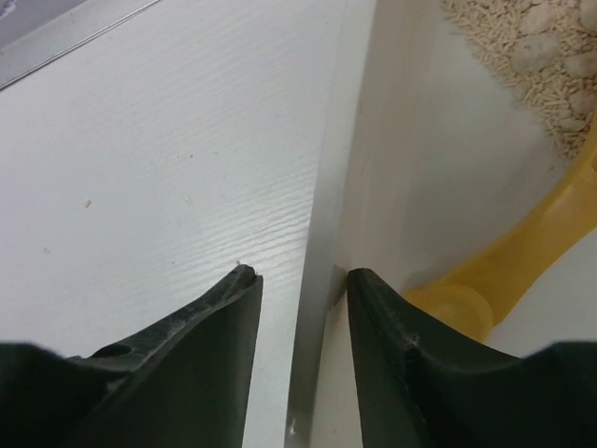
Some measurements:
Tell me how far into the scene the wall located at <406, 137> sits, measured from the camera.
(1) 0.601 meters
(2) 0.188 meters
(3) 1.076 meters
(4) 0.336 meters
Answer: (2)
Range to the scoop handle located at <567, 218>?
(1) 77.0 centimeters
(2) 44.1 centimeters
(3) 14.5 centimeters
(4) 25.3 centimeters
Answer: (3)
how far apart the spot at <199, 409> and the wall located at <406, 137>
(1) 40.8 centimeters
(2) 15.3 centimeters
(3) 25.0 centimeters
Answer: (2)
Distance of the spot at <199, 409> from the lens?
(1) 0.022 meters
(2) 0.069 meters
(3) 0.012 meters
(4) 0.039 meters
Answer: (2)
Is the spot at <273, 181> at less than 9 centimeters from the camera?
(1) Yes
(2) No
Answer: (2)
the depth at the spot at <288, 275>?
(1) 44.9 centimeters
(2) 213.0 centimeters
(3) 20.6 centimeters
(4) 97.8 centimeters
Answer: (3)
